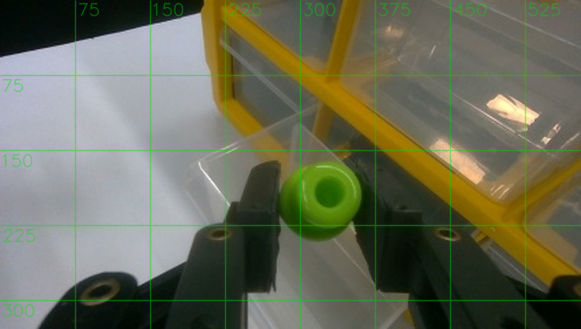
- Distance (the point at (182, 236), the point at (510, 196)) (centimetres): 21.9
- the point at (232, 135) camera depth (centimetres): 31.5
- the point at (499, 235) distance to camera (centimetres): 13.9
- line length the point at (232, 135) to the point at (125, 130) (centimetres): 10.8
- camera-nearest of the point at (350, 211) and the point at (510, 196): point at (350, 211)
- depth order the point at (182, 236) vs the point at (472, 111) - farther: point at (182, 236)
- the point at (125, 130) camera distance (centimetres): 30.2
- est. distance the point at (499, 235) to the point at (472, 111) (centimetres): 6.0
